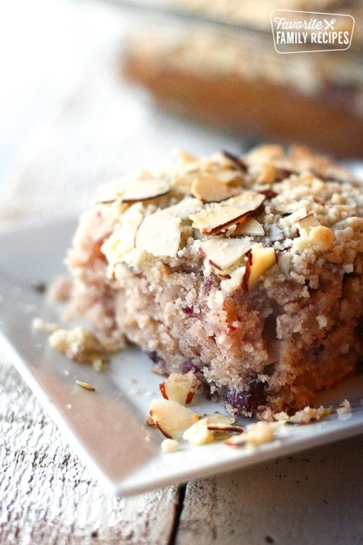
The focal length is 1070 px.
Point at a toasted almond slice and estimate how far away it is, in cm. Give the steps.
Location: (227, 212)
Edge pixels: (196, 226), (264, 195)
Size in the image = sqrt((264 - 196)**2 + (226 - 195)**2) = 75 px
Actual size ~ 1.8 cm
Distance = focal length * actual size / size in the image = 1070 * 1.8 / 75 = 25.7 cm
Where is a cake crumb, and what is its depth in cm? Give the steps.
Location: (78, 345)
Edge pixels: (50, 335), (106, 354)
Size in the image = sqrt((106 - 50)**2 + (354 - 335)**2) = 59 px
Actual size ~ 1.5 cm
Distance = focal length * actual size / size in the image = 1070 * 1.5 / 59 = 27.2 cm
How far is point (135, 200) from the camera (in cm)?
27.5
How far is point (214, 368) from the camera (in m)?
0.257
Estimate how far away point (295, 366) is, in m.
0.252
